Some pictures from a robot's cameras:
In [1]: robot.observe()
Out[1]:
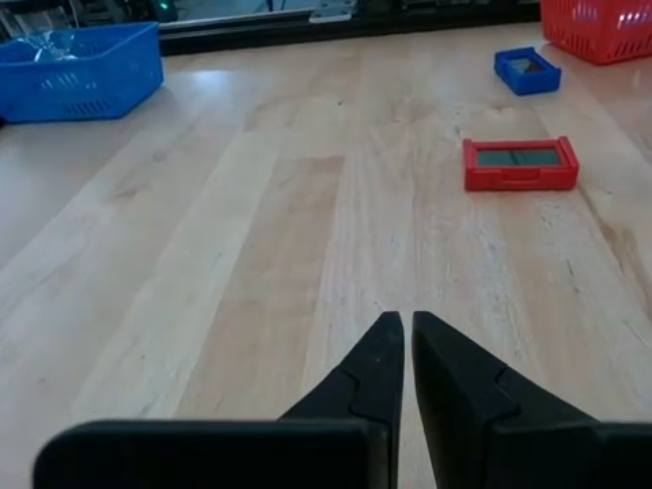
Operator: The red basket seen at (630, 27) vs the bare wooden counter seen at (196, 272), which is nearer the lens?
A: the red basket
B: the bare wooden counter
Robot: B
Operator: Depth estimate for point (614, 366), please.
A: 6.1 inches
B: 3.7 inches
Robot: A
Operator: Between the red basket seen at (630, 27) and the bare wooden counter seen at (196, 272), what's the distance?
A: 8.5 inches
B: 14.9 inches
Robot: B
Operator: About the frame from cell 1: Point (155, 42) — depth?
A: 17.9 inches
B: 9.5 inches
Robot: A
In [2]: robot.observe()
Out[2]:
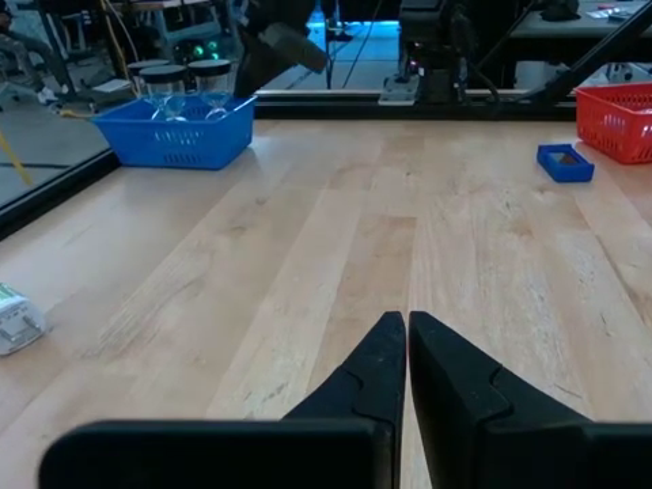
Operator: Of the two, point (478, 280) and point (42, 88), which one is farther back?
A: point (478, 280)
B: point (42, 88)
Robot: B
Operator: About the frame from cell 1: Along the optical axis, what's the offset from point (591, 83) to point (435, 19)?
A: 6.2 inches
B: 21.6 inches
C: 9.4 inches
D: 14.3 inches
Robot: A
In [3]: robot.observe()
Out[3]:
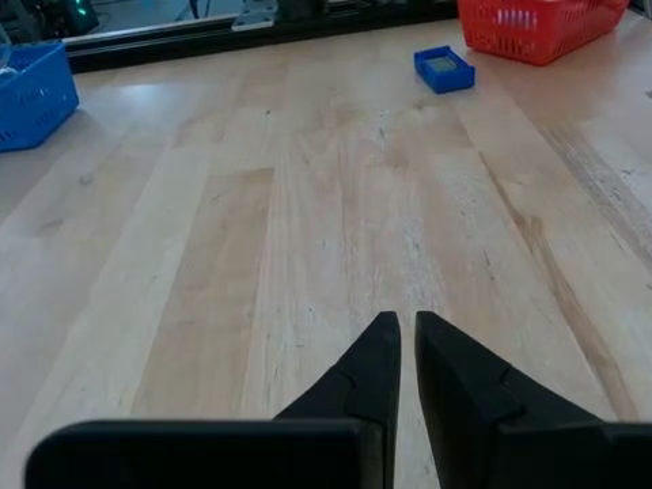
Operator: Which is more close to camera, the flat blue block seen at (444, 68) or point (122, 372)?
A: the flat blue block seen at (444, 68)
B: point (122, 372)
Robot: B
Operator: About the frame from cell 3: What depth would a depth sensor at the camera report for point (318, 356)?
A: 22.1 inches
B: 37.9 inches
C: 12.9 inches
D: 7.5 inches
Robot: D
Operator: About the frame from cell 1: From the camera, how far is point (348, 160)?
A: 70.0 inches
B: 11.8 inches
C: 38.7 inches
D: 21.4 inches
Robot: B
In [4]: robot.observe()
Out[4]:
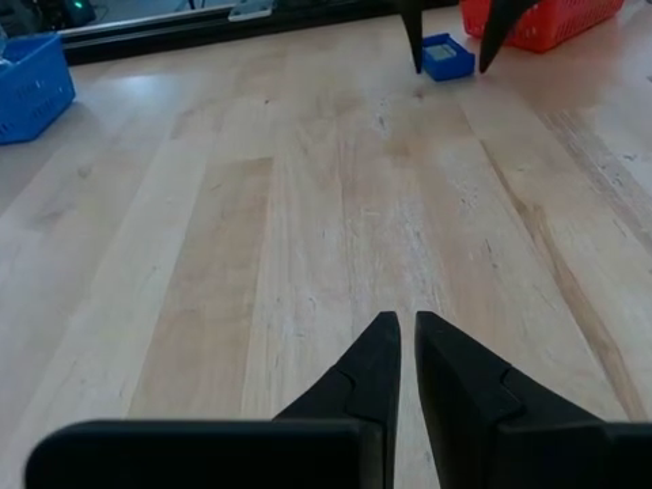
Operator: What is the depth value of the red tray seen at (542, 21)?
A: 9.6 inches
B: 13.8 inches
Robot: B
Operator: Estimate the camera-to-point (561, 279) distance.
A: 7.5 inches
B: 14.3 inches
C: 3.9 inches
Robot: A
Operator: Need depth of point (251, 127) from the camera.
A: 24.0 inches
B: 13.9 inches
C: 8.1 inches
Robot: B
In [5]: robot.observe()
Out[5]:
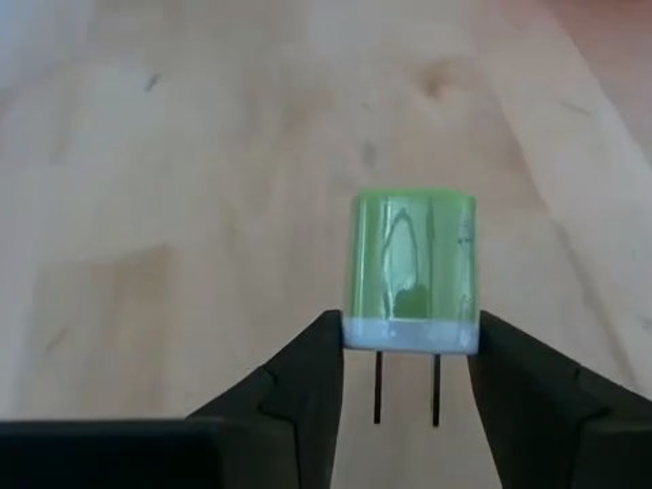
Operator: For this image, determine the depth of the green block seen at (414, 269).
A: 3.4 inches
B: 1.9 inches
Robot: A
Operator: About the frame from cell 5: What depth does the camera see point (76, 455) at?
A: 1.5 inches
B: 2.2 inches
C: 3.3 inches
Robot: A
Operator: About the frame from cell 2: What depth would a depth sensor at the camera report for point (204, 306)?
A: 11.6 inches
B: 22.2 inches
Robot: A
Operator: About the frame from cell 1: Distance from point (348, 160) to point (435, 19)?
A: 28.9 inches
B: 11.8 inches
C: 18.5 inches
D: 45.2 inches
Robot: B
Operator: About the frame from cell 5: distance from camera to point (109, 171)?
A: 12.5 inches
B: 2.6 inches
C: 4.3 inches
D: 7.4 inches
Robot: D
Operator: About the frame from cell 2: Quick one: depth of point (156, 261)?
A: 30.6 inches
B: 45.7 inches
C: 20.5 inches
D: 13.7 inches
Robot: D
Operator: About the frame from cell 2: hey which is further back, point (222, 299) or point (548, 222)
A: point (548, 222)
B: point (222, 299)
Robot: A
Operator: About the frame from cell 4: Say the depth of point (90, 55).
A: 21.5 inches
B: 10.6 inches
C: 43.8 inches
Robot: A
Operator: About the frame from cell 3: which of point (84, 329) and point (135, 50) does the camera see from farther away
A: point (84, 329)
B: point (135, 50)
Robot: B
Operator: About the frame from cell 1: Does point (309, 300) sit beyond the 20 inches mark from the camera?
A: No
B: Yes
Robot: A
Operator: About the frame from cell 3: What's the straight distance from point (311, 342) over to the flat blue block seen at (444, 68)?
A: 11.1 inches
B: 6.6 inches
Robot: A
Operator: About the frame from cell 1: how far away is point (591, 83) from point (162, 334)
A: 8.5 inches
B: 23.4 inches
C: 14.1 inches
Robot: C
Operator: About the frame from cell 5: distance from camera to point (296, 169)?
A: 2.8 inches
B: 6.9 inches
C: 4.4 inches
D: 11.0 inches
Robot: B
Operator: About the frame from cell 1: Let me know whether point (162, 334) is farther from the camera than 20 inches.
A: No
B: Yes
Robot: A
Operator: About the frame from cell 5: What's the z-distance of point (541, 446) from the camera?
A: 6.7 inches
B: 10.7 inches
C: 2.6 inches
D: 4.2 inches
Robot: C
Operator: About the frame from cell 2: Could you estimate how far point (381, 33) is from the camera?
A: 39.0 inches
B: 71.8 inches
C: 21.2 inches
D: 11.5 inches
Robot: A
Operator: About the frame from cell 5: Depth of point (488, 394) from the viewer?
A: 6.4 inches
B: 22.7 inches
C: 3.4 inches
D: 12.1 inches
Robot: C
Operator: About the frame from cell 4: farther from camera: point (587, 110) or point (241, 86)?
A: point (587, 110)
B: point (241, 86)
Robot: B
